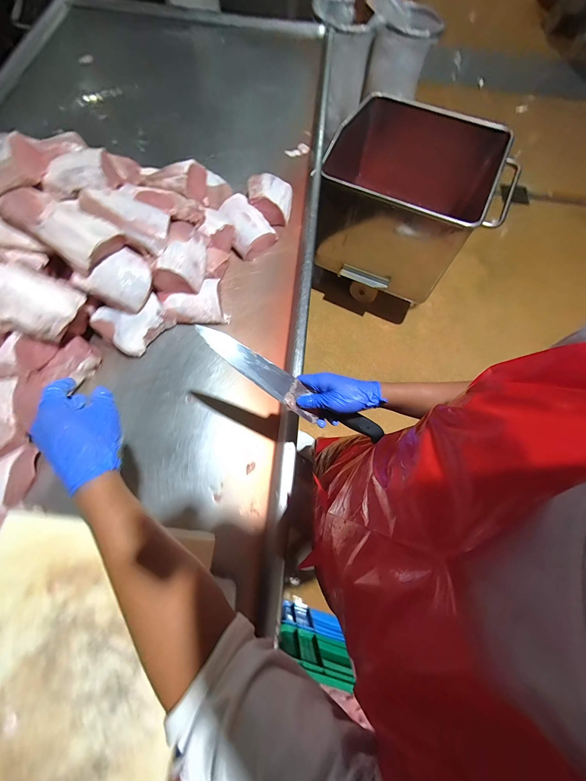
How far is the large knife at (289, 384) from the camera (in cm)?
48.6
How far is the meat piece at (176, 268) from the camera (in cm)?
69.3
